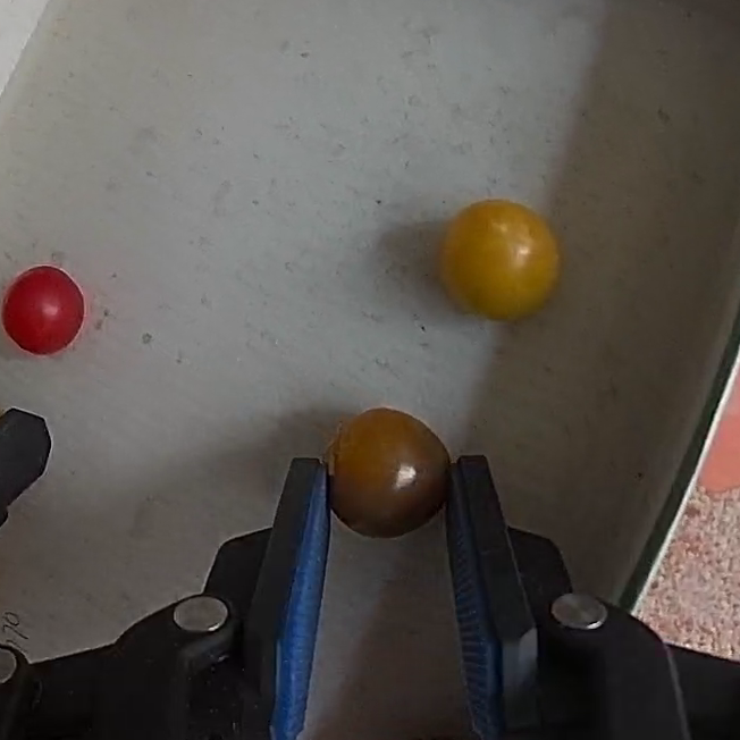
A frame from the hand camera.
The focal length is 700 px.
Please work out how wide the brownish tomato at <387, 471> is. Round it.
0.02m
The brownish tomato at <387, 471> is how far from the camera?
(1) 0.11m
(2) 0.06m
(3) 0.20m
1
